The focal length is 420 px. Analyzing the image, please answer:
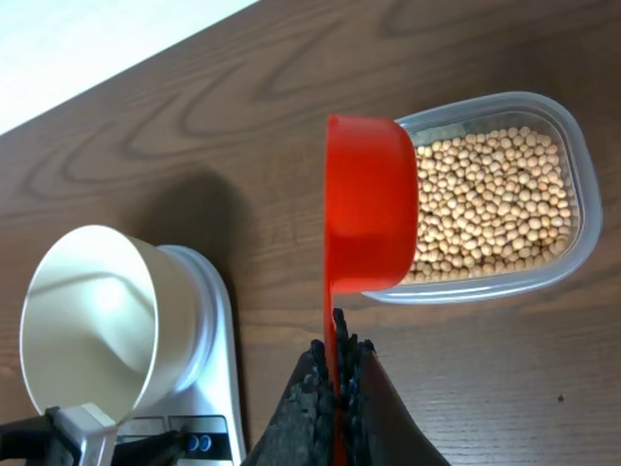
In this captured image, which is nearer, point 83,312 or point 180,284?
point 180,284

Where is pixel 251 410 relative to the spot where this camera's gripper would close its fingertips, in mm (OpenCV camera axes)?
(-56, 125, 284)

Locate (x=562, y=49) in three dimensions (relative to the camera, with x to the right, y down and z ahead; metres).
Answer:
(0.187, -0.136, 0.302)

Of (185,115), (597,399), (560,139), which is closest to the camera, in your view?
(560,139)

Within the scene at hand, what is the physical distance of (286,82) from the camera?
1.350 ft

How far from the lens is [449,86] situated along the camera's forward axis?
337 mm

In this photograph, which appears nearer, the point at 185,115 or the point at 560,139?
the point at 560,139

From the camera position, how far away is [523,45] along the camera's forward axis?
0.32 metres

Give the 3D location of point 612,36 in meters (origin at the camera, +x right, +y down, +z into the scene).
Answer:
(0.216, -0.140, 0.288)

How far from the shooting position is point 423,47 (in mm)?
352

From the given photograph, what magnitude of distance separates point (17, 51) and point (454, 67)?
0.47m

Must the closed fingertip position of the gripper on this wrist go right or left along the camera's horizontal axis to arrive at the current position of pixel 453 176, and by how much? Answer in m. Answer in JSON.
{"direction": "right", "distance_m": 0.091}

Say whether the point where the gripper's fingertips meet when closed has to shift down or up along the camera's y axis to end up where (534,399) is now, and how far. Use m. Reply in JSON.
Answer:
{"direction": "down", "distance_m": 0.079}

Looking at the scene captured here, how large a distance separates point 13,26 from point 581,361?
23.31 inches

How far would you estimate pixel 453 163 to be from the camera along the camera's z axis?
276 mm

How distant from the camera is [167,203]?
0.46 m

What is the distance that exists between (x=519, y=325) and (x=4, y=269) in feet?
2.11

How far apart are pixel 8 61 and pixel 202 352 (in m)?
0.41

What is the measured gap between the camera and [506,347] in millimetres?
292

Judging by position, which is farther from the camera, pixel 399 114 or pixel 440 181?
pixel 399 114

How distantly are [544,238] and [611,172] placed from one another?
0.09 meters

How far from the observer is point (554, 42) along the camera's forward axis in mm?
305

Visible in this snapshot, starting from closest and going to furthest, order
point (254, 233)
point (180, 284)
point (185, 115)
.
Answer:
point (180, 284)
point (254, 233)
point (185, 115)

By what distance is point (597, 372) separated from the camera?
265mm

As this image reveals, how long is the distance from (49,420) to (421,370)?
26.3cm

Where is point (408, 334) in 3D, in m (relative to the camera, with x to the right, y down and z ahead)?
(0.076, 0.079, 0.325)

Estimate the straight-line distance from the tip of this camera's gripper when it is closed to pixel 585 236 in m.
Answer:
0.19
